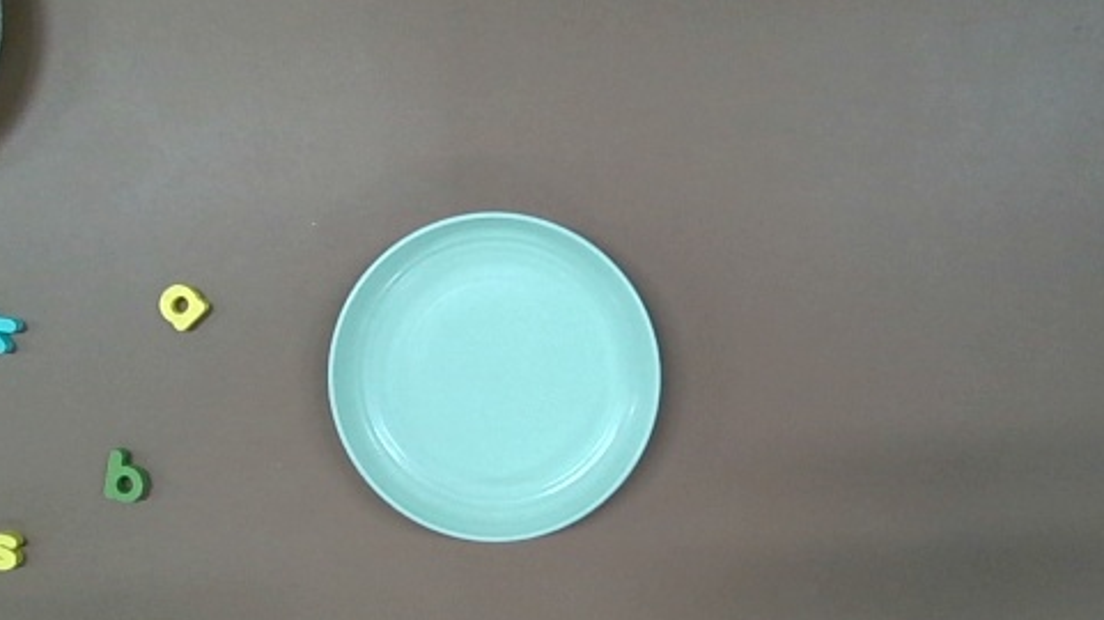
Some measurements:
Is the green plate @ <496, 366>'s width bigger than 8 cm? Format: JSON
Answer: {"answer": true}
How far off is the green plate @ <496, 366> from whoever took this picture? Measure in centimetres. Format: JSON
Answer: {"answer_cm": 55.2}
